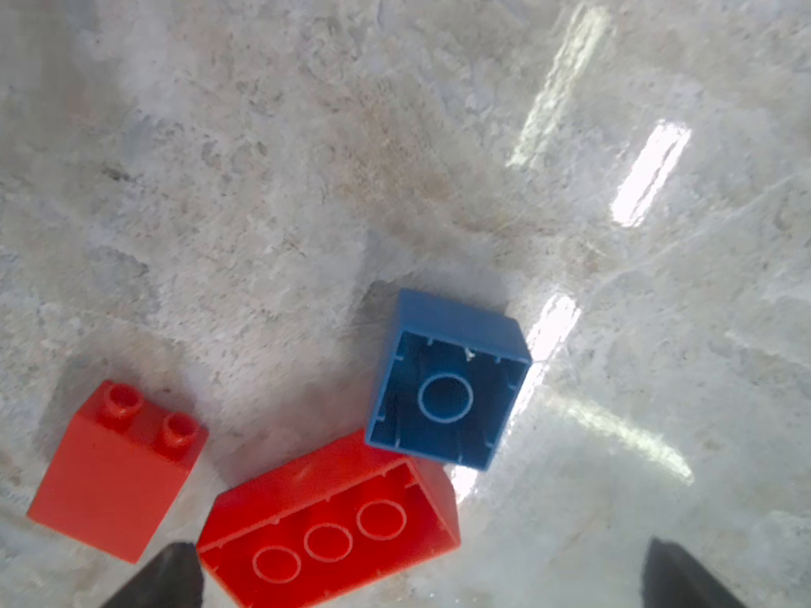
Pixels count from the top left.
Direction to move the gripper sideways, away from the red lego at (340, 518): right.
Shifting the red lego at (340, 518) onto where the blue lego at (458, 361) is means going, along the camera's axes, 3.0 centimetres to the right, 4.1 centimetres up and 1.4 centimetres back.
